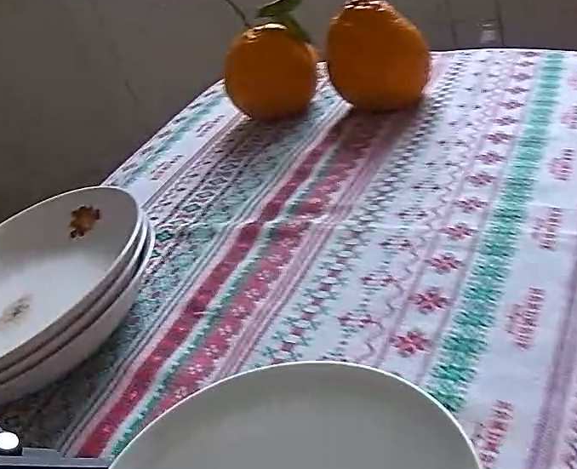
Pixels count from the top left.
[request] Range to point (163, 111)? Report lengths in millimeters.
[reply] about 1451 mm
[request] Range to point (302, 140)? Report lengths in millimeters.
[reply] about 492 mm
[request] Range to point (143, 390)? Report lengths in millimeters.
[reply] about 304 mm
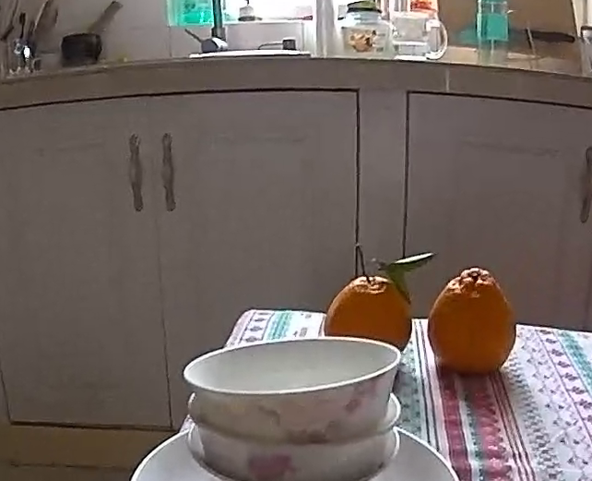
[request] Range to point (537, 134)? Report lengths in millimeters.
[reply] about 1206 mm
[request] Range to point (133, 150)? Report lengths in millimeters.
[reply] about 1247 mm
[request] Range to point (73, 238)? Report lengths in millimeters.
[reply] about 1292 mm
